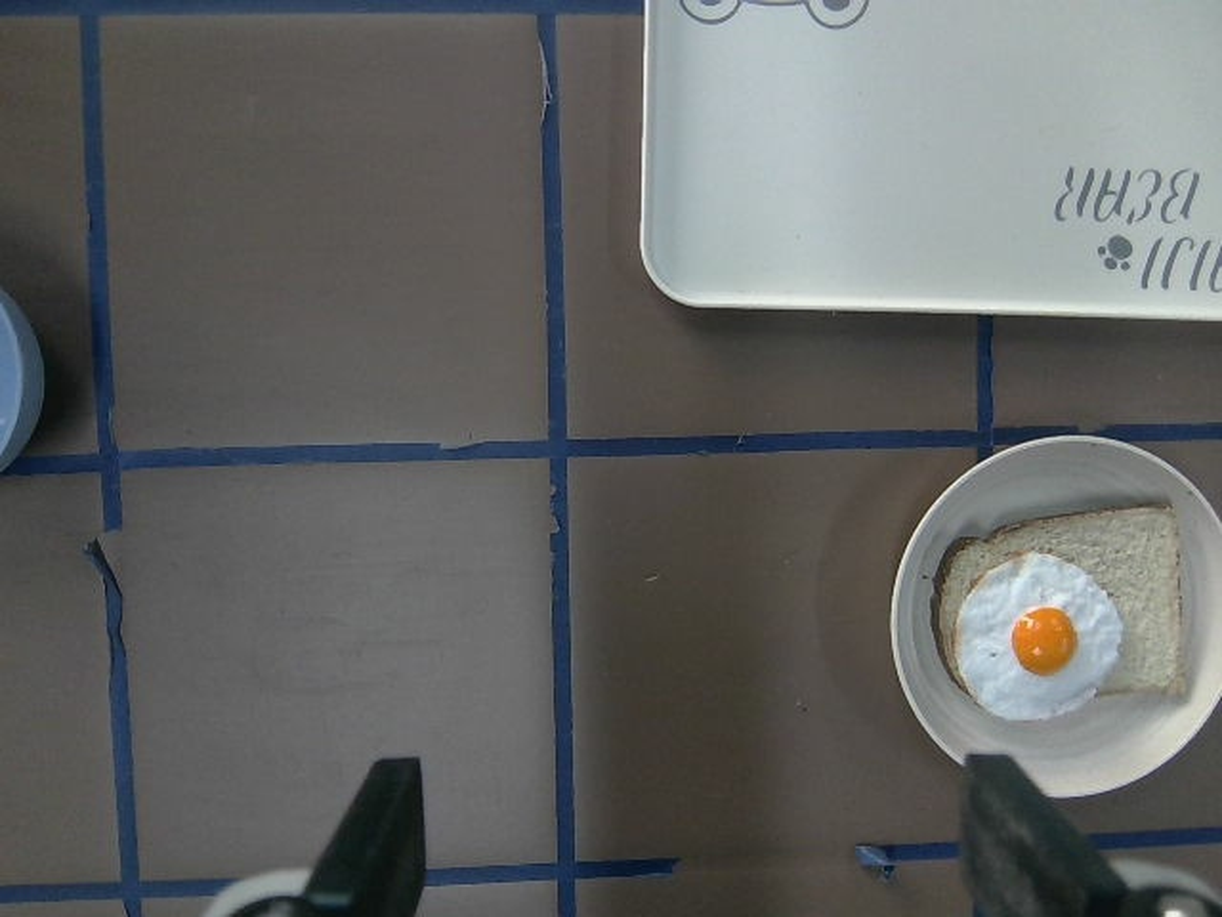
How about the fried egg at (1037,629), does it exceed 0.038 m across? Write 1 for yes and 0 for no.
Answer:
1
